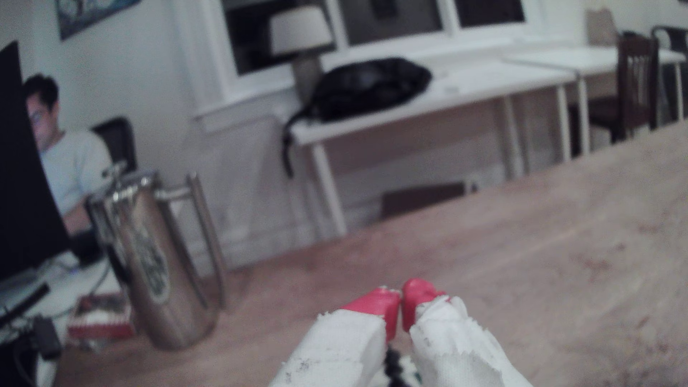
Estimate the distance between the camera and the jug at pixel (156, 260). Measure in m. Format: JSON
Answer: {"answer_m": 0.38}
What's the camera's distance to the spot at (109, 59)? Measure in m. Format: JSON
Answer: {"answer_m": 1.36}
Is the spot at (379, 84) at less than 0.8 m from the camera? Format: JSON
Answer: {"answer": false}
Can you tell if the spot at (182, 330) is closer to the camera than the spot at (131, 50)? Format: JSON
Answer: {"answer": true}
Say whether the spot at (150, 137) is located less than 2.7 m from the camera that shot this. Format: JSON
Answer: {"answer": true}
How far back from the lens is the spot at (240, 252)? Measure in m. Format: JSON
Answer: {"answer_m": 1.76}
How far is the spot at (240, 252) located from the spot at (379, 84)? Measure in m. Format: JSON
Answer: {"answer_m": 0.99}
